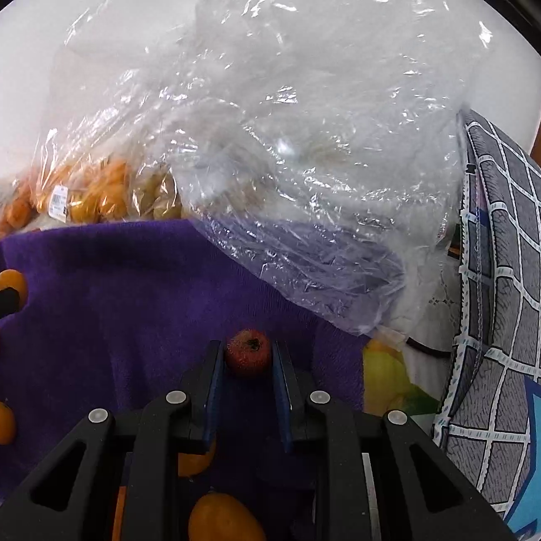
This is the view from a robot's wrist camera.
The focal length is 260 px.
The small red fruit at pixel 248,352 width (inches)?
Width-wise, the small red fruit at pixel 248,352 comes in at 0.8 inches.

